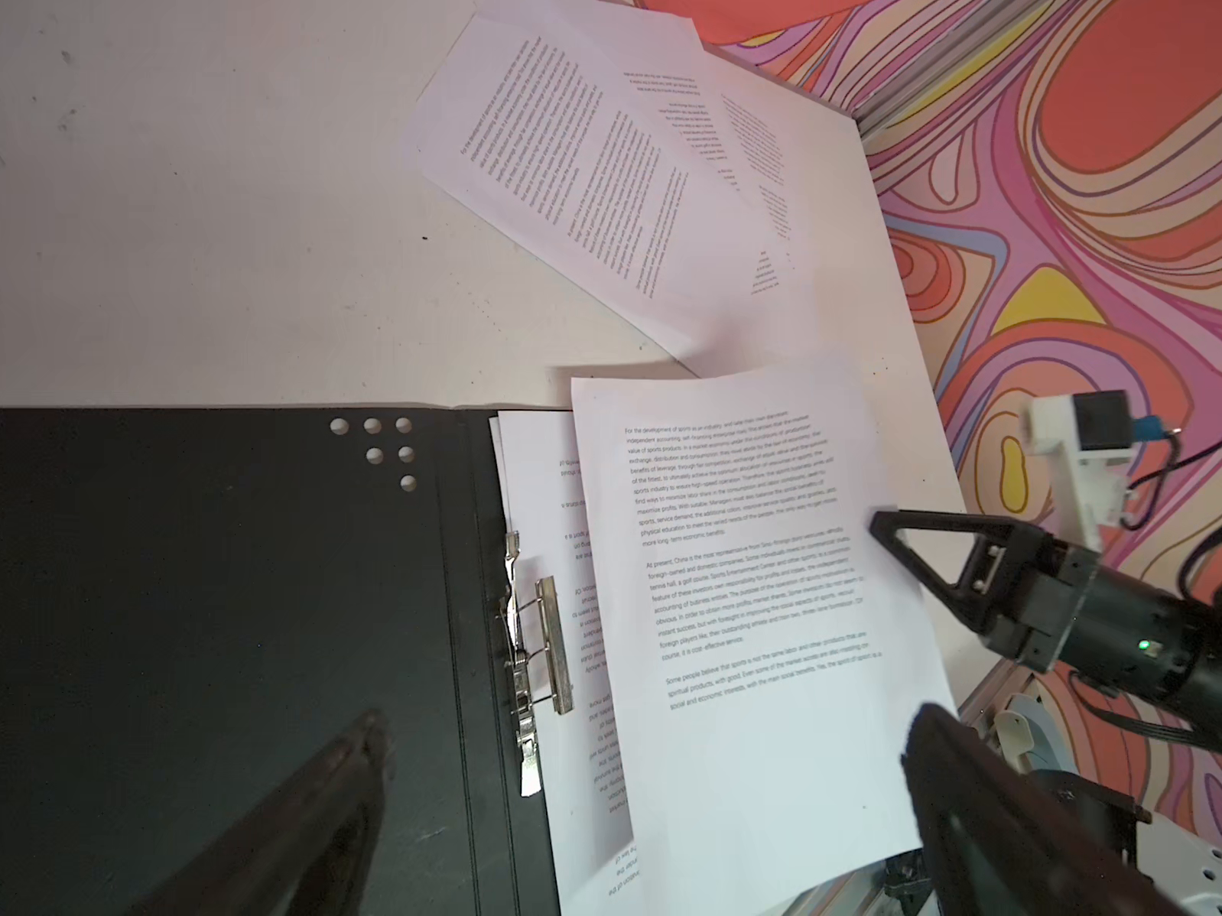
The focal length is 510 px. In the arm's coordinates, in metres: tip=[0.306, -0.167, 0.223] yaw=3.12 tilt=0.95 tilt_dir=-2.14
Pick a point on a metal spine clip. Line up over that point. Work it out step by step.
Metal spine clip: at (536, 634)
Spot straight below the gripper: (392, 670)
Offset right in the image ~ 0.076 m
Offset up in the image ~ 0.015 m
Image right, in the arm's axes = (cos(yaw), sin(yaw)) = (cos(3.12), sin(3.12)) = (-1.000, 0.022)
Image up, in the arm's axes = (-sin(yaw), cos(yaw)) = (-0.022, -1.000)
Move = offset right * image right + offset up * image up = 0.076 * (-1.000, 0.022) + 0.015 * (-0.022, -1.000) = (-0.076, -0.013) m
New position = tip + move = (0.306, -0.167) + (-0.076, -0.013) = (0.230, -0.180) m
Distance to move = sqrt((-0.076)**2 + (-0.013)**2) = 0.077 m
Lined up already (within 0.02 m)? 0.077 >= 0.02, so no
